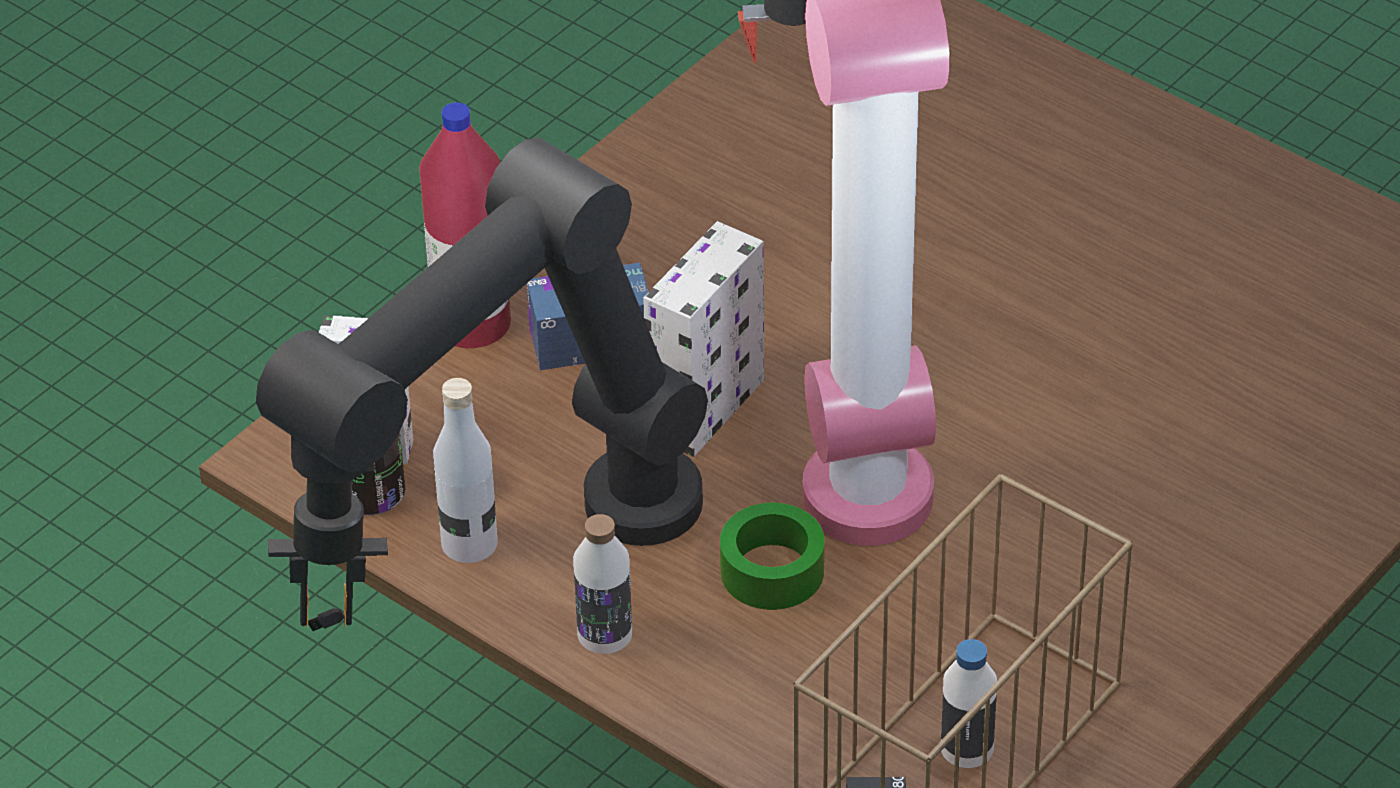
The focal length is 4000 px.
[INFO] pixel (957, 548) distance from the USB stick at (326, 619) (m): 0.72
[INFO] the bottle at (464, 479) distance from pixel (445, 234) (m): 0.34
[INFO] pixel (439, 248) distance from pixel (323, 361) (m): 0.67
